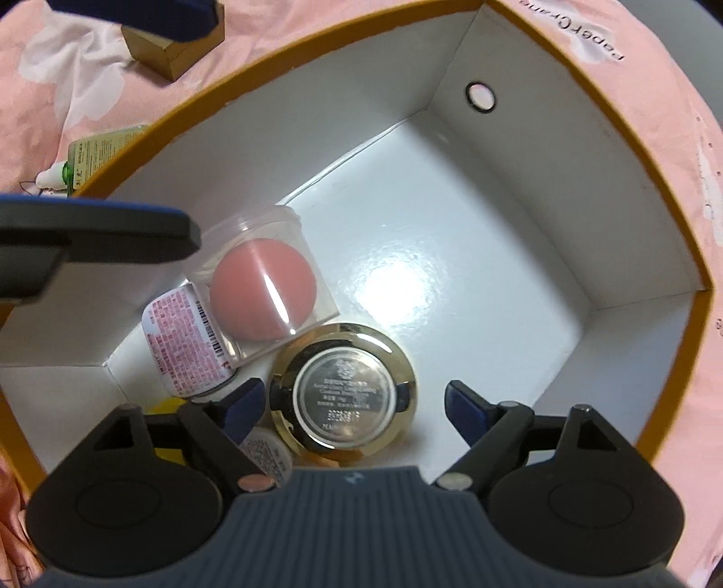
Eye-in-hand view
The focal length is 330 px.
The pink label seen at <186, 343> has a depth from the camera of 170 mm.
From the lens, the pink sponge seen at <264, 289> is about 153 mm away.
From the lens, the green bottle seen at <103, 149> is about 165 mm away.
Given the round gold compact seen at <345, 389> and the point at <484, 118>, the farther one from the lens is the point at <484, 118>.
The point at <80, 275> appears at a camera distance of 100 mm.
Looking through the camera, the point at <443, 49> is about 149 mm away.
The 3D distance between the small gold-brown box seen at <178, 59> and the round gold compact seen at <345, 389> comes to 249 mm.
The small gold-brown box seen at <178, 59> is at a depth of 172 mm.
